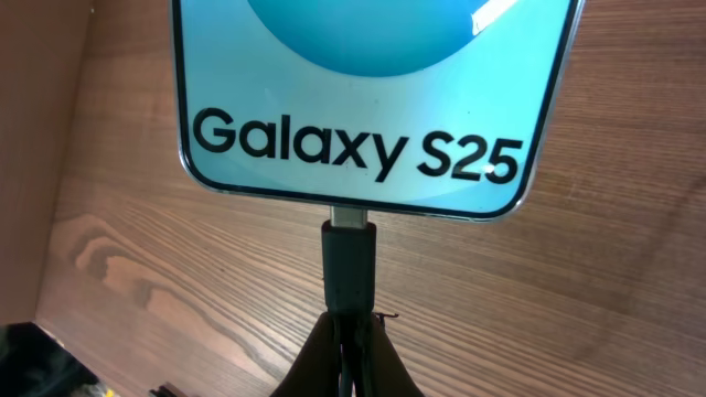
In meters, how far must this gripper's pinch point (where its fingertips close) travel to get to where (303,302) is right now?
0.307

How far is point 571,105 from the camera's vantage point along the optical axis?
0.928 ft

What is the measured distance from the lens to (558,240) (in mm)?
279

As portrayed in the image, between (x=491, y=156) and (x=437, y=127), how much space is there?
0.012 metres

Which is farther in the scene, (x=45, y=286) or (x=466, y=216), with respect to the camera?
(x=45, y=286)

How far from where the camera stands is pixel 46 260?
2.225ft

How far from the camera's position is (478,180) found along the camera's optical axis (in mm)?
70

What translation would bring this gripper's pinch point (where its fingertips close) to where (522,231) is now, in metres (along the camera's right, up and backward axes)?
(0.142, 0.007, -0.197)

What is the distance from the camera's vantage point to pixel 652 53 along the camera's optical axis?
0.262 meters

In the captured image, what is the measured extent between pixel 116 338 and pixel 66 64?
0.509 metres

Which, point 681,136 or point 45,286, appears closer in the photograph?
point 681,136

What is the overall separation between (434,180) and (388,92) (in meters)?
0.019

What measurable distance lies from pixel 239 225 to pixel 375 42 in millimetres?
410

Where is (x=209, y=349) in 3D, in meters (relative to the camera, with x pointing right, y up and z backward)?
(-0.178, -0.192, -0.451)

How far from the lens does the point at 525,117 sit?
6.6cm

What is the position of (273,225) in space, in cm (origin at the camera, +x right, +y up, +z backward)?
(-8.9, -3.3, -41.8)

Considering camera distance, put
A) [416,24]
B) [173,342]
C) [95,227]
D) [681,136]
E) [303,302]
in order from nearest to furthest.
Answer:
1. [416,24]
2. [681,136]
3. [303,302]
4. [173,342]
5. [95,227]

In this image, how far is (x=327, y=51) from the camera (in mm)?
64

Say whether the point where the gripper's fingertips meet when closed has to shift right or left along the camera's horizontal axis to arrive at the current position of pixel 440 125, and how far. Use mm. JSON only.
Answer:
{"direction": "right", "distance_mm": 17}

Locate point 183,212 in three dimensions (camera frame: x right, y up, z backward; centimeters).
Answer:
(-23.1, -2.1, -49.7)

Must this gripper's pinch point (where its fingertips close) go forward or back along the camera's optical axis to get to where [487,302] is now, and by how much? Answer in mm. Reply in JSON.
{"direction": "forward", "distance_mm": 205}

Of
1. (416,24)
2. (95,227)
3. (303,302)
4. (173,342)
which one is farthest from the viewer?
(95,227)

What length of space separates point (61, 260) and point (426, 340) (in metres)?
0.686

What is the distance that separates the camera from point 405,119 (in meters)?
0.067

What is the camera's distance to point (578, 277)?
0.886ft

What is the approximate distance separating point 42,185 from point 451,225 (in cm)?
74.9

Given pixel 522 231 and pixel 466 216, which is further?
pixel 522 231
